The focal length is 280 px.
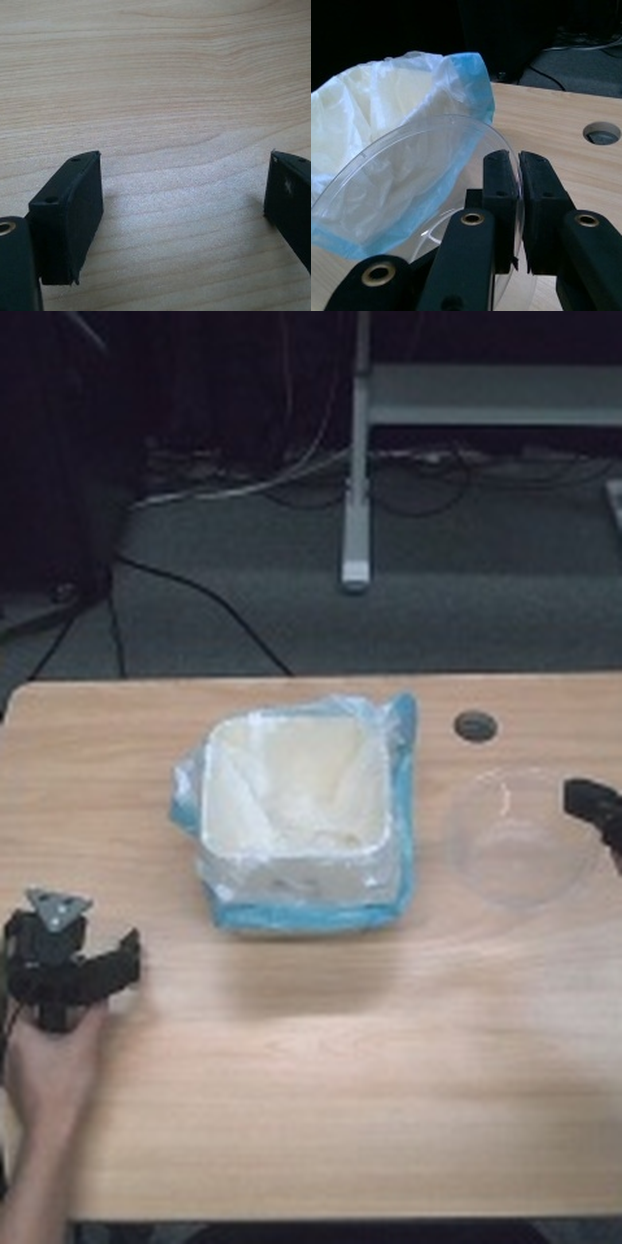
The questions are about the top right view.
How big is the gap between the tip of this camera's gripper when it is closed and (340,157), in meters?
0.27

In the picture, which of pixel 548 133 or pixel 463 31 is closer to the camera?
pixel 548 133

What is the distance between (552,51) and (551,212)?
6.706 feet

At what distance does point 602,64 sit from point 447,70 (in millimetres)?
1691

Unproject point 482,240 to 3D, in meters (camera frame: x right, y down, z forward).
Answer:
(0.004, 0.019, 0.063)

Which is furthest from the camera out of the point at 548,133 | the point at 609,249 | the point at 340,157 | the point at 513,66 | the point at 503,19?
the point at 513,66

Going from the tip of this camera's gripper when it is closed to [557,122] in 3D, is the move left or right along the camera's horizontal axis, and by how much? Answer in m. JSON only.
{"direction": "right", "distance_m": 0.118}

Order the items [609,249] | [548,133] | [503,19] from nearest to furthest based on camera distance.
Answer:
[609,249], [548,133], [503,19]

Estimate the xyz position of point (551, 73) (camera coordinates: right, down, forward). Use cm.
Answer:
(52.8, -51.0, 170.6)

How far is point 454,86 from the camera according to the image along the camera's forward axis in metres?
0.27

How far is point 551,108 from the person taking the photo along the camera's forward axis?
17.19 inches

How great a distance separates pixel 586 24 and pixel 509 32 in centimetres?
70.3

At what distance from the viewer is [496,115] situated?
45.6 centimetres

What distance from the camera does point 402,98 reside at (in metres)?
0.33

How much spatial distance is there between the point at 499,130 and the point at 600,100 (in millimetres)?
165

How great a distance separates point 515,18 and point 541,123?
4.272 feet

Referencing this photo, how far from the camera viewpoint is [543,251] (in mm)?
78

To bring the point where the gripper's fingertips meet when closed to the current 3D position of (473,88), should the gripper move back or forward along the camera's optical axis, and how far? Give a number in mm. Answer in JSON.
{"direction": "forward", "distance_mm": 156}

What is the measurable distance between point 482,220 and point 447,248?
0.01 m

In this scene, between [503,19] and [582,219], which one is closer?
[582,219]

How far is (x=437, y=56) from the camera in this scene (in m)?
0.29

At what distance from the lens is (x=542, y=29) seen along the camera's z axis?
179.2 centimetres

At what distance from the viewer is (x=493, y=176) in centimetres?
8.9

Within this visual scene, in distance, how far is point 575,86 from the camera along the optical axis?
1.55 metres

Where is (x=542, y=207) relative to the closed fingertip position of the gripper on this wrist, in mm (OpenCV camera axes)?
(3, 6, -35)

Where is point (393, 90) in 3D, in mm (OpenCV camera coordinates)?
(-84, -76, 336)
